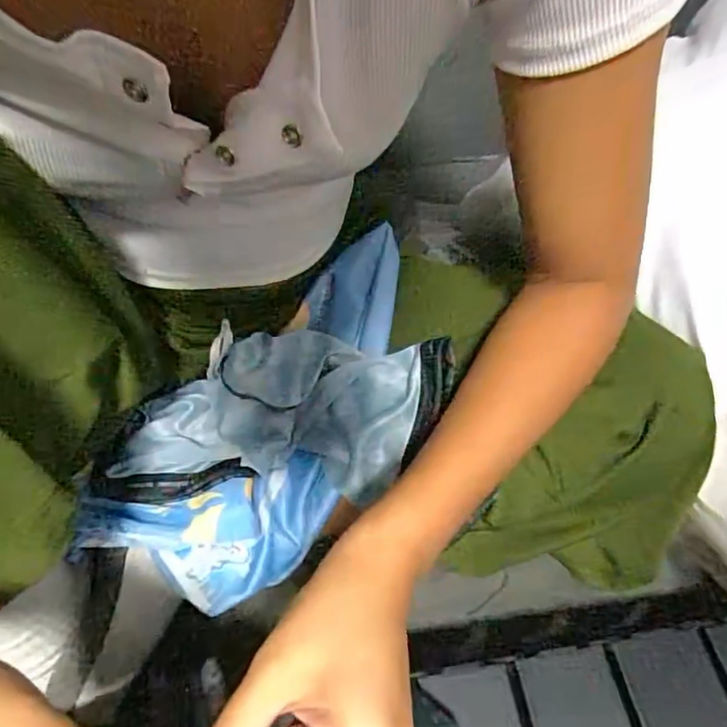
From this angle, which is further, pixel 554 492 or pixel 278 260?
pixel 278 260

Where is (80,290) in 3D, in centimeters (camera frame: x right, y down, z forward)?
(-13.8, -3.6, 27.0)

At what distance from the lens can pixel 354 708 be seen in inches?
7.73

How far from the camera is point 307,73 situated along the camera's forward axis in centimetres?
19.9

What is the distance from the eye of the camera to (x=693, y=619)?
1.097ft

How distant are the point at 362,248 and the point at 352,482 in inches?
7.34

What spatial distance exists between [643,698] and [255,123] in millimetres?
359

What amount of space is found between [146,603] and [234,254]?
0.267 meters

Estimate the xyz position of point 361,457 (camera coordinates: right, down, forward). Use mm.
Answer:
(-1, 62, 364)

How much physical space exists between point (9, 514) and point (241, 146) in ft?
0.624

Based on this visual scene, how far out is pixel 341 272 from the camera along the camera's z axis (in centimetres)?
43.5

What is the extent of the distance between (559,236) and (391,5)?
14.9cm

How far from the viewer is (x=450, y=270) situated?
1.861 feet

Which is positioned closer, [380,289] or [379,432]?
[379,432]

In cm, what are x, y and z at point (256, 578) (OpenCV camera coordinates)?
(-7.5, 15.0, 38.7)

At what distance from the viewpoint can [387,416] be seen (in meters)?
0.363

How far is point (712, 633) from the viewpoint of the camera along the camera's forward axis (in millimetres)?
326

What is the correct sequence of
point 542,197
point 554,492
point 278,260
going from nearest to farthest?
point 542,197 < point 554,492 < point 278,260

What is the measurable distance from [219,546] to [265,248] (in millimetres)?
216

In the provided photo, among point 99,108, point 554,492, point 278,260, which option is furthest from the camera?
point 278,260

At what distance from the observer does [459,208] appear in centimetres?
55.5

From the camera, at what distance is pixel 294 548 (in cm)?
40.2

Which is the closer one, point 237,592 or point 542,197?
point 542,197
